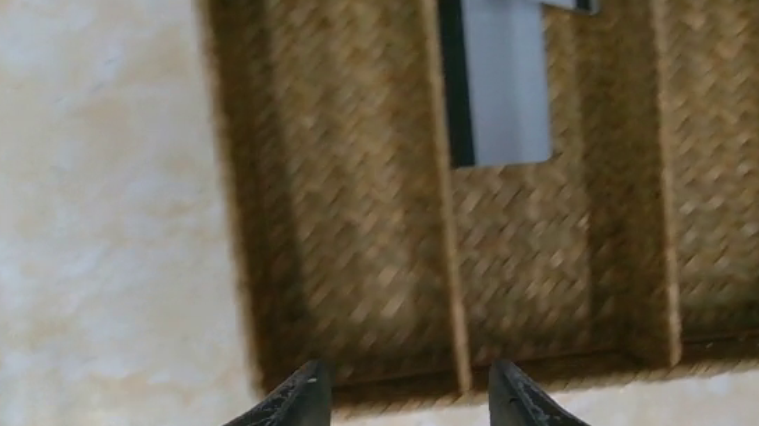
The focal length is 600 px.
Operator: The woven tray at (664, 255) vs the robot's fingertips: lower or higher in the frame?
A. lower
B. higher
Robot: B
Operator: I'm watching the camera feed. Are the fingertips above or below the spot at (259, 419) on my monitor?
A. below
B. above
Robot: B
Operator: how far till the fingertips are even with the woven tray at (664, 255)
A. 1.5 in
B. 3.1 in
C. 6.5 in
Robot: B
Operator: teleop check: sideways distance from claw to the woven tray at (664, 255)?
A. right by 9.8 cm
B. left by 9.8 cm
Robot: A
